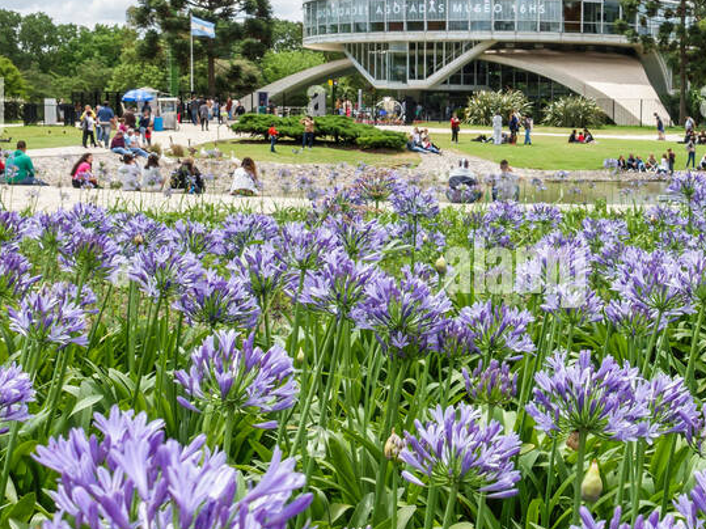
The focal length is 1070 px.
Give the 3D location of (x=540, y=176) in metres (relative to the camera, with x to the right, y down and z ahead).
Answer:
(4.61, -2.18, 26.17)

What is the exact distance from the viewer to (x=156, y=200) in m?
18.6

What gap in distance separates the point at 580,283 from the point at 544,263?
1.87 ft

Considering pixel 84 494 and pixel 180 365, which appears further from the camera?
pixel 180 365

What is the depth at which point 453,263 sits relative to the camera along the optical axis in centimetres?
746

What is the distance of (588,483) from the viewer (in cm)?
226

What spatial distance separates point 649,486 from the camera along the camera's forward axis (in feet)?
11.7

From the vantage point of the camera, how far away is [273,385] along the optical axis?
2609mm

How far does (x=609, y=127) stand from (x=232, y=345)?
72301 mm

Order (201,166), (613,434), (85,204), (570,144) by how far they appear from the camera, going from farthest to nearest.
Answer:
(570,144) > (201,166) > (85,204) > (613,434)

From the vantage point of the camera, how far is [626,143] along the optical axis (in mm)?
48404

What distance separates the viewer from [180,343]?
201 inches

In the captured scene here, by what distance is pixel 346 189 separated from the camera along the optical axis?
11.2 meters

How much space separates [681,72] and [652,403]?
6049 centimetres

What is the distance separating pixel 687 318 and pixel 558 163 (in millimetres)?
29675

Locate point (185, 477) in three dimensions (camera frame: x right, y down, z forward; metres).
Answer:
(-0.20, 0.25, 1.30)

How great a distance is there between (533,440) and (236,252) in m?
2.15

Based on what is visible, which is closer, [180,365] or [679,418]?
[679,418]

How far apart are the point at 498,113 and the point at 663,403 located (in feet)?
216

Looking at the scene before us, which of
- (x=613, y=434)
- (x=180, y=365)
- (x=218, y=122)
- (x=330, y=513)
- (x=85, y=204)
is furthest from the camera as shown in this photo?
(x=218, y=122)

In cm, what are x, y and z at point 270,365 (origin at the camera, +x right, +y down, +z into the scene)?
(-19, 24, 259)

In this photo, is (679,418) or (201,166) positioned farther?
(201,166)

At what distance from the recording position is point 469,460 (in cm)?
220
